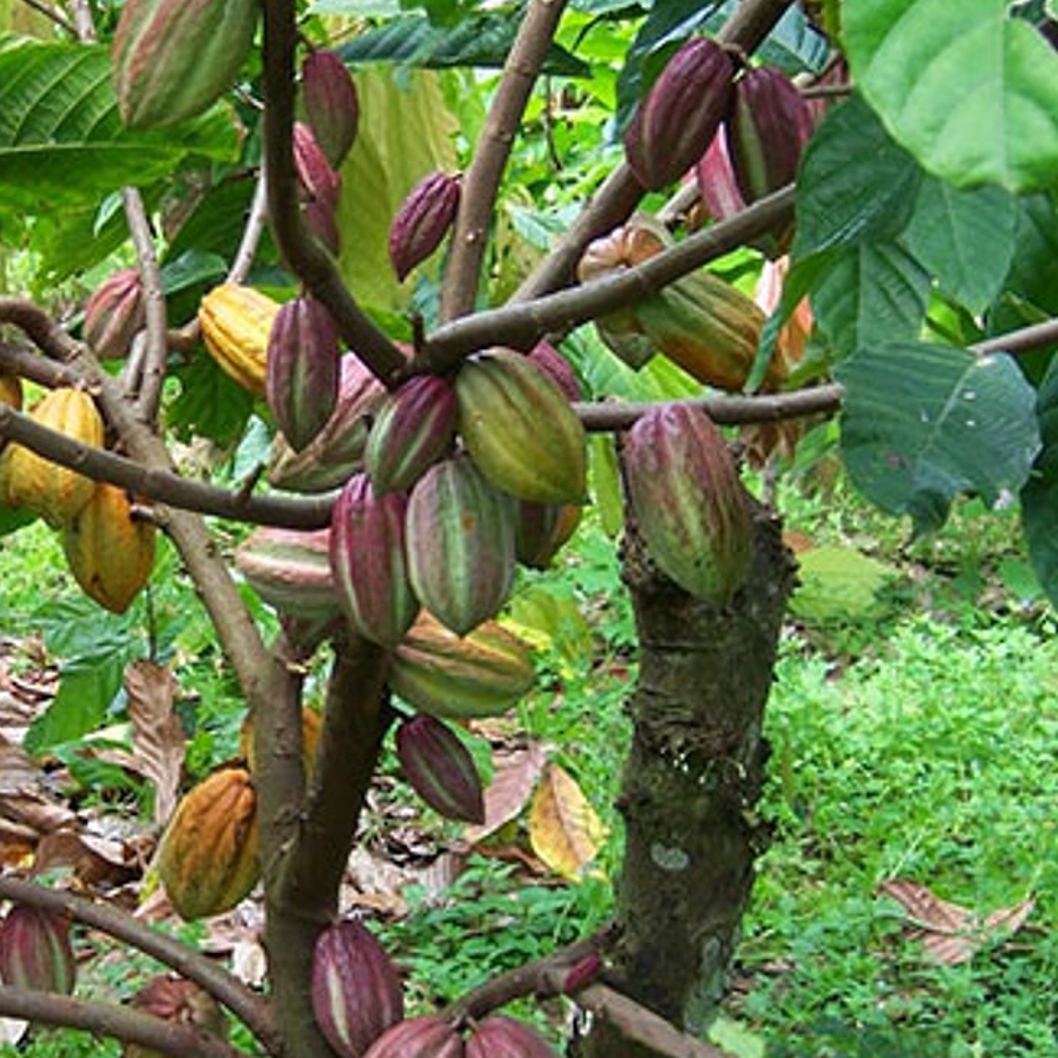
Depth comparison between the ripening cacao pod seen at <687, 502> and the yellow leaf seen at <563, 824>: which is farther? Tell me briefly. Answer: The yellow leaf, it's more distant.
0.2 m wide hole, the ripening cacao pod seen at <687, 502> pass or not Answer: yep
